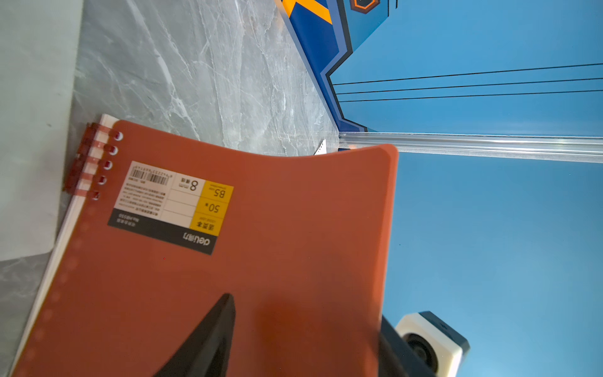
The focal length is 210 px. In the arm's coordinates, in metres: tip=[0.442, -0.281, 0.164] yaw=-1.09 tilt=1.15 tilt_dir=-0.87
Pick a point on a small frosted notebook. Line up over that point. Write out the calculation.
Small frosted notebook: pixel (193, 220)
Spot straight below the gripper: (114, 237)
Offset right in the image ~ 0.002 m
Offset up in the image ~ 0.026 m
Image right, in the arm's axes = (cos(yaw), sin(yaw)) = (cos(-1.09), sin(-1.09)) = (0.462, -0.887)
Image up, in the arm's axes = (-sin(yaw), cos(yaw)) = (0.887, 0.462)
Move = offset right * image right + offset up * image up = 0.002 * (0.462, -0.887) + 0.026 * (0.887, 0.462) = (0.024, 0.010) m
New position = tip + move = (0.442, -0.281) + (0.024, 0.010) = (0.466, -0.271) m
Length of the move = sqrt(0.024**2 + 0.010**2) = 0.026 m
Lined up already (within 0.02 m)? 0.026 >= 0.02, so no
